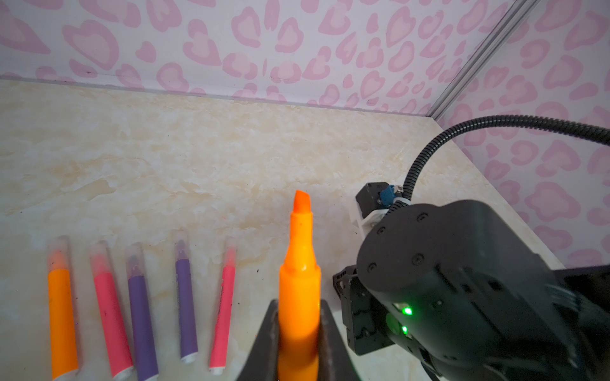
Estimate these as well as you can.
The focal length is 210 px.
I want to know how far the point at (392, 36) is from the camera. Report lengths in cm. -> 51.2 cm
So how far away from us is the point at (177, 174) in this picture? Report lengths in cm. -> 33.5 cm
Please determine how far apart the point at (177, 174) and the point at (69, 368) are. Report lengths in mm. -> 225 mm
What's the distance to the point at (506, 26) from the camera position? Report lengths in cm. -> 54.6 cm
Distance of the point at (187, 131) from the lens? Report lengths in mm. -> 392 mm
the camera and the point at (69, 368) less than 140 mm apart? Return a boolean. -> false
